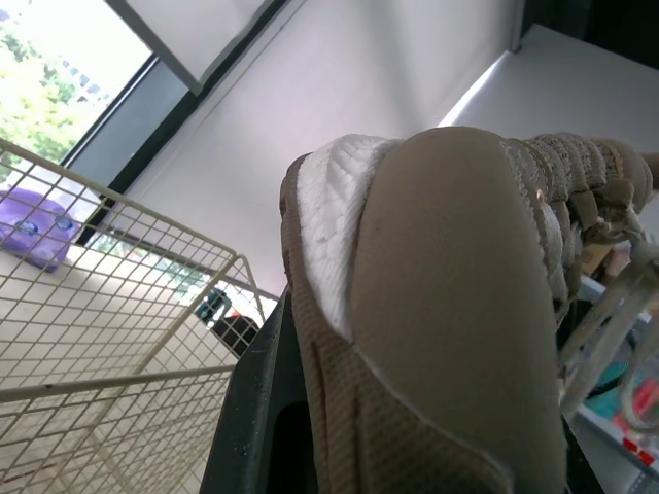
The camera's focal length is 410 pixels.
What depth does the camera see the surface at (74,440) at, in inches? 12 inches
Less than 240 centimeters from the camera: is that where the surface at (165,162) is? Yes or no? Yes
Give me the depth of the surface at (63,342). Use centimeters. 39 centimeters
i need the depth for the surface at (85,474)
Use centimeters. 31 centimeters
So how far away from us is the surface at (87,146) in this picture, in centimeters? 97 centimeters
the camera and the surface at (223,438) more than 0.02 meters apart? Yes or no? Yes
